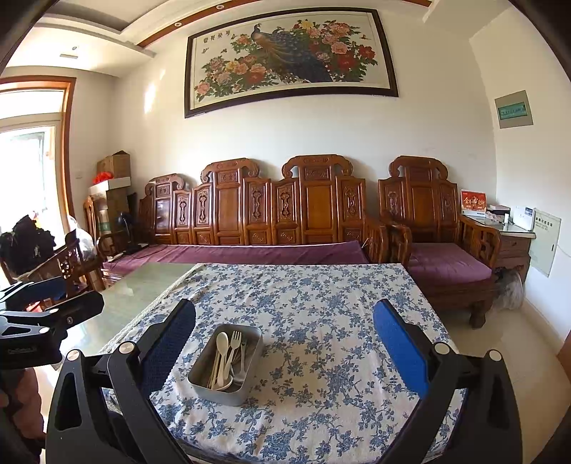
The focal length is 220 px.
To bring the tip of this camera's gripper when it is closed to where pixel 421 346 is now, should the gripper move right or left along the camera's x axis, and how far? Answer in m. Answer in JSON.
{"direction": "right", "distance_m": 0.056}

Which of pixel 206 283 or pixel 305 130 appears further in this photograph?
pixel 305 130

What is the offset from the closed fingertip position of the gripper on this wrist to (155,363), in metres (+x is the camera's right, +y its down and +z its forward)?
(-0.054, 0.013, -0.061)

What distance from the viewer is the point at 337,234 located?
61.60 inches

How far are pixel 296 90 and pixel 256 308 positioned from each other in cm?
158.4

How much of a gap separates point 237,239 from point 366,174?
1127 millimetres

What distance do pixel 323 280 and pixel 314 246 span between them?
0.70m

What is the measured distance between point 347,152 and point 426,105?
846 millimetres

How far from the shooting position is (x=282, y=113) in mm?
1514

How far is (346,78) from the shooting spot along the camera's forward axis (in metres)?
1.31

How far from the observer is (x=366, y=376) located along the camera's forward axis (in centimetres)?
39.2

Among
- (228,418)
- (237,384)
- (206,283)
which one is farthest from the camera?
(206,283)

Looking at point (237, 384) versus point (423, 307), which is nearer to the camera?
point (237, 384)

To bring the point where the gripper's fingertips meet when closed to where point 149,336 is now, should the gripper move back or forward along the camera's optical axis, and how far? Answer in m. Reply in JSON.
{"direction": "back", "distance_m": 0.053}

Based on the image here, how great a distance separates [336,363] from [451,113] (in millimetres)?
2015

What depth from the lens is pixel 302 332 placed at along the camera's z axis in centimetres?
56.3

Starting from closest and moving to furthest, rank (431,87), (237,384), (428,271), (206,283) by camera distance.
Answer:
(237,384)
(206,283)
(428,271)
(431,87)

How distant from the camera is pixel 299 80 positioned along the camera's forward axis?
4.549ft

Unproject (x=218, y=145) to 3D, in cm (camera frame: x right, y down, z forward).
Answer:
(-55.7, -80.9, 167.5)

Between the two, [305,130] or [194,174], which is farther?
[194,174]

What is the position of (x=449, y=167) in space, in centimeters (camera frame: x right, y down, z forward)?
(134.9, -60.1, 134.2)

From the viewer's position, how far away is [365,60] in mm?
1217

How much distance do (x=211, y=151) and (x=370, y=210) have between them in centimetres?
139.6

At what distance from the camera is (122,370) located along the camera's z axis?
5.1 cm

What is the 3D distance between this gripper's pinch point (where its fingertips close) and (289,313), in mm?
555

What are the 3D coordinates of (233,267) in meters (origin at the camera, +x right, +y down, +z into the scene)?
(-0.235, 0.126, 1.006)

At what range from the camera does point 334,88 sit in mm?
1360
